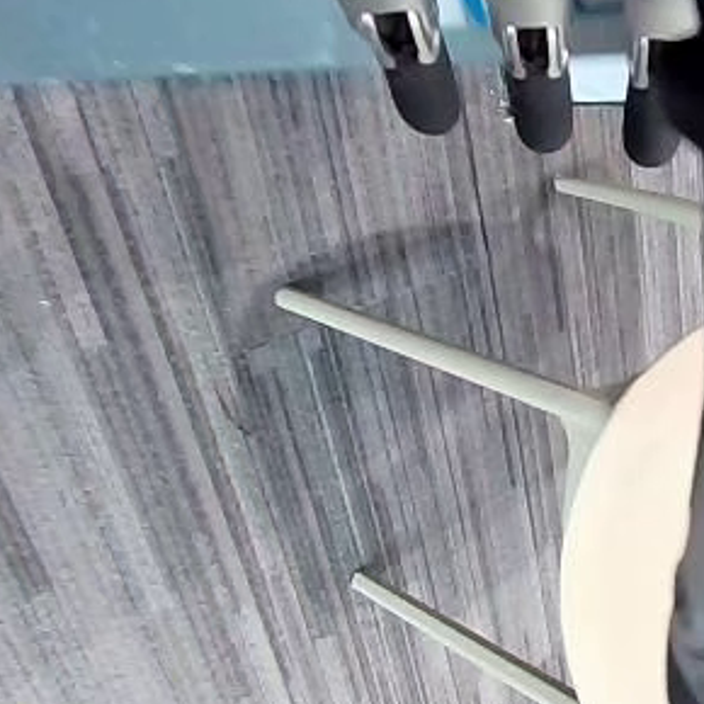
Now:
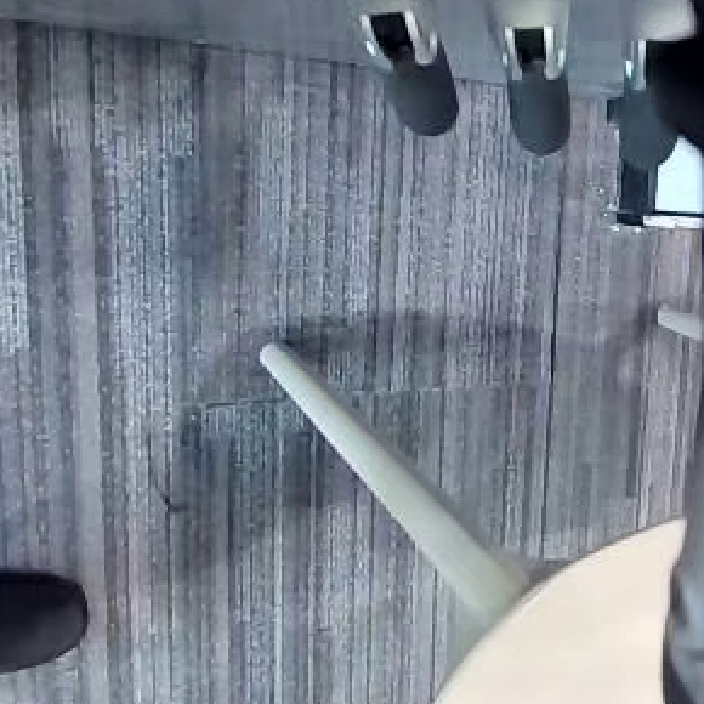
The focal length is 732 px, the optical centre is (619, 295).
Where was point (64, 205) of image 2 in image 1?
[95, 223]
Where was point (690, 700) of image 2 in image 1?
on the gripper
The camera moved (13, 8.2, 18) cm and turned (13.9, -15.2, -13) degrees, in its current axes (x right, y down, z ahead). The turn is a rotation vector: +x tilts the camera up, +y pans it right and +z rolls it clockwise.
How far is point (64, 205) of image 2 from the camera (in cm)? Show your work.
In image 1: (95, 223)
Lens distortion: small
Corrected for the turn = (95, 223) rotated by (-13.9, 15.2, 13) degrees = (355, 318)
Shift in x = 355 - 64 = 291 px
Pixels from centre = 355 - 619 = -264 px
Depth = (focal length * move right - pixels from centre * move ahead) / shift = (732 * 13 - (-264) * 18) / 291 = (9516 - (-4752)) / 291 = 14268 / 291 = 49.0 cm
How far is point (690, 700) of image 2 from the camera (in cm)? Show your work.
In image 1: it moves with the camera, so can't triangulate
Depth ≈ 7.4 cm
